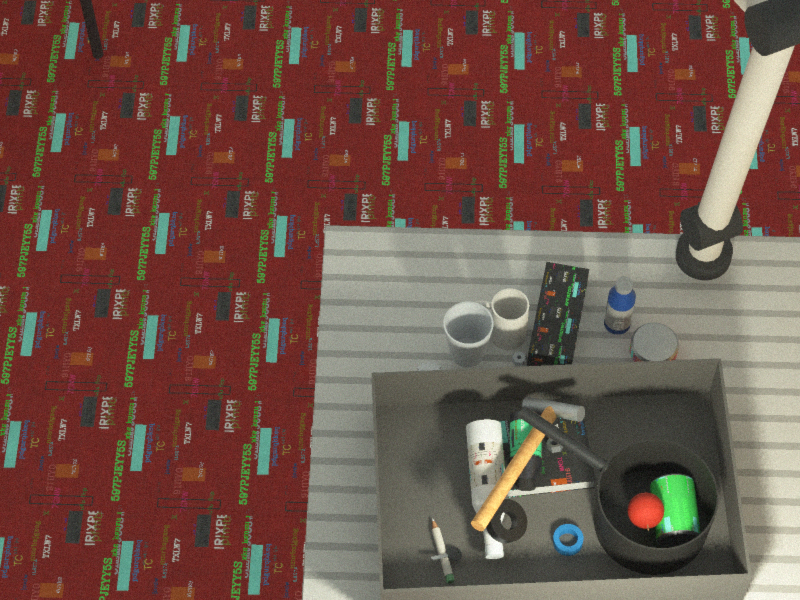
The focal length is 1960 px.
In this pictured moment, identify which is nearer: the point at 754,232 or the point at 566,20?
the point at 754,232

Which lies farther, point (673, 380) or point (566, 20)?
point (566, 20)

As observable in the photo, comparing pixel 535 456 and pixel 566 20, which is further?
pixel 566 20

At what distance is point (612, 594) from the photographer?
10.497ft

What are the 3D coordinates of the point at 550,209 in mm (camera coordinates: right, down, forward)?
(362, -218, 4713)

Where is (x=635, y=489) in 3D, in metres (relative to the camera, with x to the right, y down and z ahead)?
(0.404, 0.325, 3.359)

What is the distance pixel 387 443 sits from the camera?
3411 mm

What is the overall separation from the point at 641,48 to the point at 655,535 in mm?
1945

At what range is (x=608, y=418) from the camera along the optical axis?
11.259ft

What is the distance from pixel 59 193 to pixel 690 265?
1816mm

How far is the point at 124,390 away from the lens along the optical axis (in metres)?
4.477

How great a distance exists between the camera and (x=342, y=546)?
130.62 inches

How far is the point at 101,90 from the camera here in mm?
4900

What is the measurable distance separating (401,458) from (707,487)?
526 mm

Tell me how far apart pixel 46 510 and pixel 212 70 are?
1242 mm

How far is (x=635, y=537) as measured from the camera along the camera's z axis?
331.4cm

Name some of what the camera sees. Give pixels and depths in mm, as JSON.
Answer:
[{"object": "box", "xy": [558, 315], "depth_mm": 3482}, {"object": "mug", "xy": [508, 318], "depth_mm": 3533}]

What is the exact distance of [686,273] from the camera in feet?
11.723
